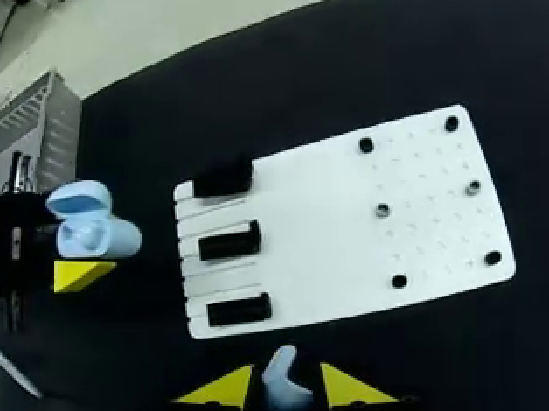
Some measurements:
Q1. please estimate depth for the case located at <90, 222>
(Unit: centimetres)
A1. 18.3cm

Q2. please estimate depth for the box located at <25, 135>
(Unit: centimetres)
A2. 49.7cm

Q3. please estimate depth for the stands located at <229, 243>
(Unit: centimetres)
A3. 31.6cm

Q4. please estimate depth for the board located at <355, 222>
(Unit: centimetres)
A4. 31.1cm

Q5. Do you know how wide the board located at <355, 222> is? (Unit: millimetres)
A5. 159mm

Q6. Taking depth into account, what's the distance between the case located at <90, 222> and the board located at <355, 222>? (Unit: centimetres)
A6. 20.8cm

